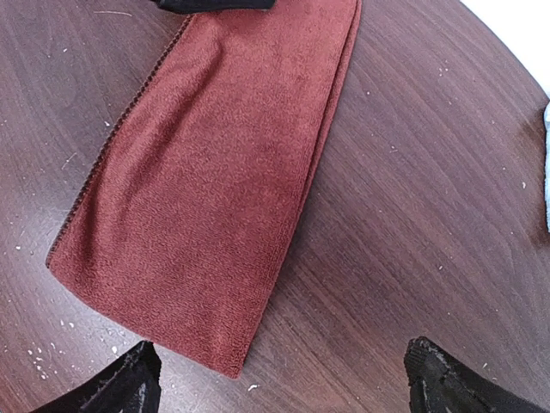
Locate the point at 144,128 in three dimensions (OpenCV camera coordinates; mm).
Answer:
(-93, -53, 183)

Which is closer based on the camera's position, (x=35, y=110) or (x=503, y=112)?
(x=35, y=110)

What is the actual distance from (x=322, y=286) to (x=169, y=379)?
0.125 m

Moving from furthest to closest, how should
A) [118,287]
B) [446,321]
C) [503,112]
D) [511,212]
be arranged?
[503,112], [511,212], [446,321], [118,287]

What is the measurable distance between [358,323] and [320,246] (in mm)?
61

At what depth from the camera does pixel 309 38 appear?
0.704 feet

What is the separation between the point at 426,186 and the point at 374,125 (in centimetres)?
6.2

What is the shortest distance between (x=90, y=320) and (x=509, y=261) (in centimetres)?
34.4

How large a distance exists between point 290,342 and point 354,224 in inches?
3.60

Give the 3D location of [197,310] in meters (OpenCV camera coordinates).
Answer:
(-0.050, 0.064, 0.166)

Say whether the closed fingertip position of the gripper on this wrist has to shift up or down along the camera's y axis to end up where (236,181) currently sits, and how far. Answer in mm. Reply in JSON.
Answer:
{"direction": "up", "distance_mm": 69}

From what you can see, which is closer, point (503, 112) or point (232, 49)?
point (232, 49)

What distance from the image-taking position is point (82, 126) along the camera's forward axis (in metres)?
0.197

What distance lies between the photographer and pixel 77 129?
0.644 feet

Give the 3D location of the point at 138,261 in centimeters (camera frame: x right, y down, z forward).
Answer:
(-8.9, 3.6, 16.9)

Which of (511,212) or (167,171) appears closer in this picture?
(167,171)

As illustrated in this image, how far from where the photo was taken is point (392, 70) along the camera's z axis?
22.4 centimetres

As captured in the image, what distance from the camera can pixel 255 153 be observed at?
185 mm

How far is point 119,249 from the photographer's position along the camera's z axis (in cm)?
17.1

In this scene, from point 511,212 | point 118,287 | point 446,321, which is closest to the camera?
point 118,287

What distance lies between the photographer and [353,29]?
229mm

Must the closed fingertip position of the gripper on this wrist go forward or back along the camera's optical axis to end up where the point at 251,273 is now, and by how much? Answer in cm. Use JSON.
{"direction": "forward", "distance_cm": 8.2}

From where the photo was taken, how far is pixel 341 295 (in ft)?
0.611

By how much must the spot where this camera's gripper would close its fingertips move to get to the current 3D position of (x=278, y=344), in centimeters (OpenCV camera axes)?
(-0.2, 3.8, 8.6)

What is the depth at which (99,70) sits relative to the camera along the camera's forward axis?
0.208 m

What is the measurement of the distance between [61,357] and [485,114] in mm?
430

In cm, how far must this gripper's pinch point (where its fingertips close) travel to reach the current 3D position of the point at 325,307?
9.7
